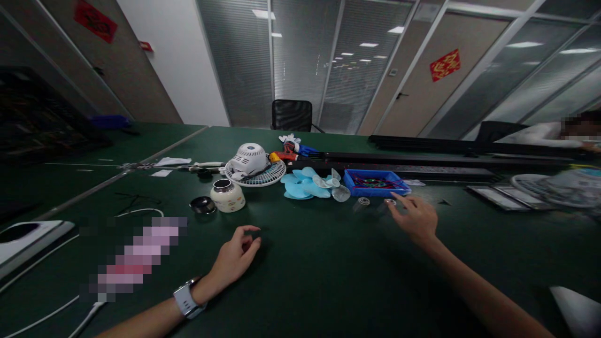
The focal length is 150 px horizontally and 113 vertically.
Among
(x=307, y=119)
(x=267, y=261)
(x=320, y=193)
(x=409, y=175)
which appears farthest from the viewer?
(x=307, y=119)

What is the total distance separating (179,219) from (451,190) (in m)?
0.910

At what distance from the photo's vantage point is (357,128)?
3.077 meters

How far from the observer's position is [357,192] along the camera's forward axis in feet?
1.614

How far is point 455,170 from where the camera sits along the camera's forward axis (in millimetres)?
638

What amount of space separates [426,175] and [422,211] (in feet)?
1.334

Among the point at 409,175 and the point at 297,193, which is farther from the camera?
the point at 409,175

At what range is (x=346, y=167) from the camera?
0.577 metres

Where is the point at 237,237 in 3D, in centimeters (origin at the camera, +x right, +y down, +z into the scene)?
(-12.8, 17.6, 29.4)

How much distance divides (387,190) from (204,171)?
0.635 metres

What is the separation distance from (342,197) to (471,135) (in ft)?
13.747

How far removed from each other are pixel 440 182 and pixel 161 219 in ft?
3.086

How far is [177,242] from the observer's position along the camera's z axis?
34.4 cm

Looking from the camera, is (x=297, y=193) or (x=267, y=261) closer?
(x=267, y=261)

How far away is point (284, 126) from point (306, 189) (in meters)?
1.388

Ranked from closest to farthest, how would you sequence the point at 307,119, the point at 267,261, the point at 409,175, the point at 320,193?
1. the point at 267,261
2. the point at 320,193
3. the point at 409,175
4. the point at 307,119

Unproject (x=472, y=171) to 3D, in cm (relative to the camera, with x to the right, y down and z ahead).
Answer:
(75.1, -0.1, 64.9)

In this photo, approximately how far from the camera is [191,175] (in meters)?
0.546

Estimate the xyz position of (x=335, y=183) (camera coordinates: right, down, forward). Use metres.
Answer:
(0.111, 0.054, 0.486)

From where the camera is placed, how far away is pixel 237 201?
389 mm

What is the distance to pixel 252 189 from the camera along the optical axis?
505mm

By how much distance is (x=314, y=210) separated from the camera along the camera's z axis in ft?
1.457

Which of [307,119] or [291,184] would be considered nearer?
[291,184]
